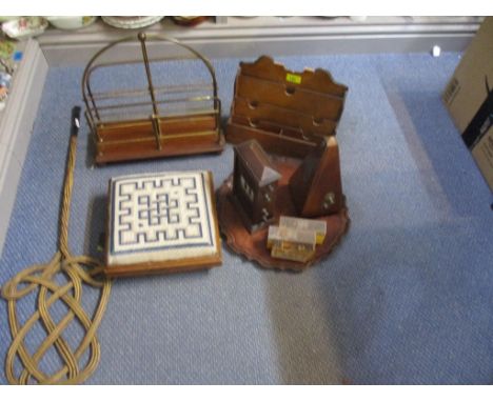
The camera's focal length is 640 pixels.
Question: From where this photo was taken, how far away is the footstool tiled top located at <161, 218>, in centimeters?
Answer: roughly 160.0 cm

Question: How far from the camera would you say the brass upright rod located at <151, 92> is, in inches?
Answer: roughly 66.2 in

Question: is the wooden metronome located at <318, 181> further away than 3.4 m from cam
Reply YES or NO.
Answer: NO

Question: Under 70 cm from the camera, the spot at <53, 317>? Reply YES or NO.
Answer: NO

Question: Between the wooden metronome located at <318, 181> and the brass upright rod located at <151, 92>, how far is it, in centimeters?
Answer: roughly 50.3 cm

